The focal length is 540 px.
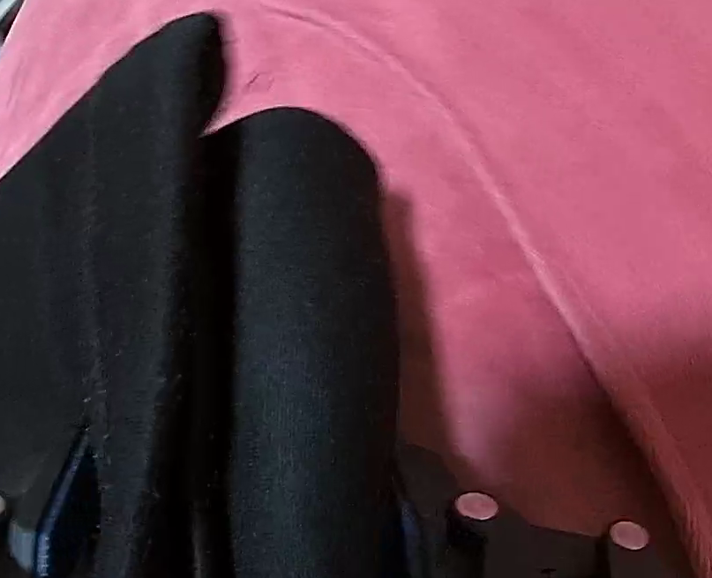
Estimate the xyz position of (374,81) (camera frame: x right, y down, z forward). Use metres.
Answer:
(0.009, -0.075, 0.189)

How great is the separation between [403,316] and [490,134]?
6.1 cm

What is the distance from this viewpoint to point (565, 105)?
0.478 ft

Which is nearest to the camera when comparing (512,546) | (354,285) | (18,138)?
(512,546)

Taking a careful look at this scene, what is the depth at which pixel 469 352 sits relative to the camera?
0.14 meters

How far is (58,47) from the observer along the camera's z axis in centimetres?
43.9

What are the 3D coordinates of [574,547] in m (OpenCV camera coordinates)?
(0.040, 0.044, 0.081)

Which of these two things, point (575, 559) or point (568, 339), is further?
point (568, 339)

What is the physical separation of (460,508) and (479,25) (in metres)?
0.16

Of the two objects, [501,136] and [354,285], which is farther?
[501,136]

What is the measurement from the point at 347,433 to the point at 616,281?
76mm

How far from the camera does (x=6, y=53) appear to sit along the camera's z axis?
0.60m

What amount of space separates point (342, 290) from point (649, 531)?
8.8 cm

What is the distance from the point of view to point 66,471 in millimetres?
86

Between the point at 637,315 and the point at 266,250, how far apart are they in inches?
3.49

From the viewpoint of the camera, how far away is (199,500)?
99mm

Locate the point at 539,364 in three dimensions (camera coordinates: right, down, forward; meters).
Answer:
(0.045, 0.018, 0.126)

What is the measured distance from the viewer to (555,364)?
4.88 inches

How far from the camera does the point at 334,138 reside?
0.413 ft

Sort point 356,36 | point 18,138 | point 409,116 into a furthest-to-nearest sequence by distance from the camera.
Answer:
point 18,138
point 356,36
point 409,116

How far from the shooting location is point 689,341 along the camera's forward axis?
0.355 feet

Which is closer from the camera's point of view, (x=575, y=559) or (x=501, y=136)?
(x=575, y=559)

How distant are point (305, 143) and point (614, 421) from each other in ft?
0.32
